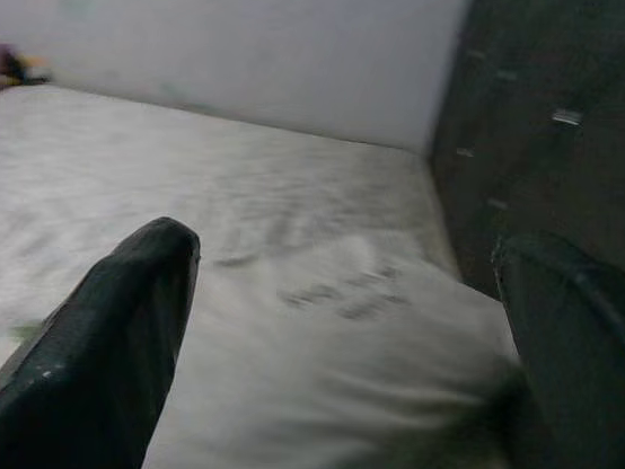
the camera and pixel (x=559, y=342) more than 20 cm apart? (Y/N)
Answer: N
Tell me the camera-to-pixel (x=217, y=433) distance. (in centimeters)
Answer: 35.2 cm
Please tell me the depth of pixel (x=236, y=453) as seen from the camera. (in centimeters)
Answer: 34.7 cm
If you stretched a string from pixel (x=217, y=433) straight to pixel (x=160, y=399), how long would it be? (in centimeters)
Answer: 29.8 cm
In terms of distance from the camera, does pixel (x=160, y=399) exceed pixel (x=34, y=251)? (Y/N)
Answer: N
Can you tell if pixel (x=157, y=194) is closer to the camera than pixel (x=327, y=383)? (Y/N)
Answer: N
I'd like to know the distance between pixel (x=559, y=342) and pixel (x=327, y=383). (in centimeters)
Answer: 34.6 cm
